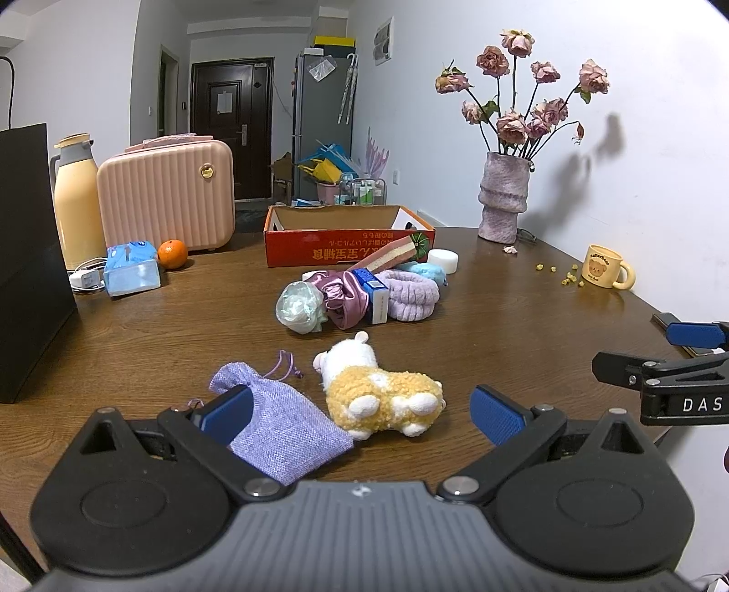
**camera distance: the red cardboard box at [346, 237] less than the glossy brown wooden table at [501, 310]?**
No.

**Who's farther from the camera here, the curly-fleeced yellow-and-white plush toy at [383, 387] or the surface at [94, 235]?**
The surface at [94, 235].

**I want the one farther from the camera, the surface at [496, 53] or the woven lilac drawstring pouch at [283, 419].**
The surface at [496, 53].

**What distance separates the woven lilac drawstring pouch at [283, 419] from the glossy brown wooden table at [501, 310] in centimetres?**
40.1 cm.

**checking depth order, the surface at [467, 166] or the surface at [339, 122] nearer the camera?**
The surface at [467, 166].

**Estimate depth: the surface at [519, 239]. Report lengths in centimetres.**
91.4 cm.

